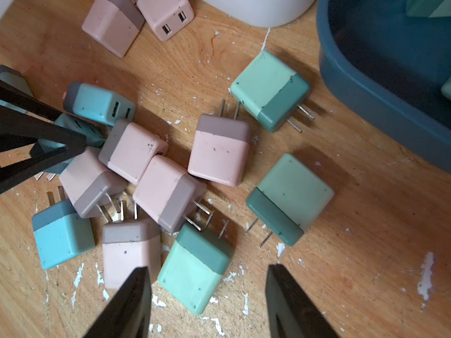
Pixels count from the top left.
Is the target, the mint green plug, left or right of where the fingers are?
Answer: left
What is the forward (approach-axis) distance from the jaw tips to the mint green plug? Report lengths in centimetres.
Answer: around 5.3 cm
